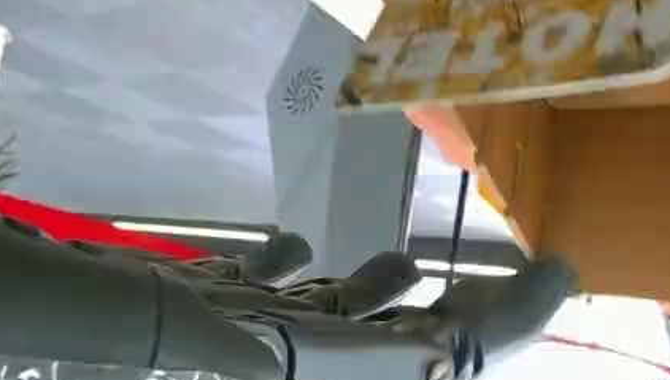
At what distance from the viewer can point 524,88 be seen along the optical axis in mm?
87

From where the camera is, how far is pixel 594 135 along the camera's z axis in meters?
0.22

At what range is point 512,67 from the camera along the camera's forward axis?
0.09 metres

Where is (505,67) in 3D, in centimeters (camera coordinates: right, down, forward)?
(2.3, -1.7, 9.1)

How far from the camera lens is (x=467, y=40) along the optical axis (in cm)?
10.0

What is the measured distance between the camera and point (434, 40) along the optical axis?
0.343 feet

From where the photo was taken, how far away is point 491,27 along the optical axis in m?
0.10

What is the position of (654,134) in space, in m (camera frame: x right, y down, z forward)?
(0.099, -0.017, 0.207)

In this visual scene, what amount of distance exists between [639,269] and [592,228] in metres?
0.02

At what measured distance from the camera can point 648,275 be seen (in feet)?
0.65

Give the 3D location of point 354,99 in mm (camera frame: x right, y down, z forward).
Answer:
(3, -14, 108)

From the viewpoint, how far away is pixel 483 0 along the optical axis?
104 millimetres

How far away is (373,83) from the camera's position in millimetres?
107
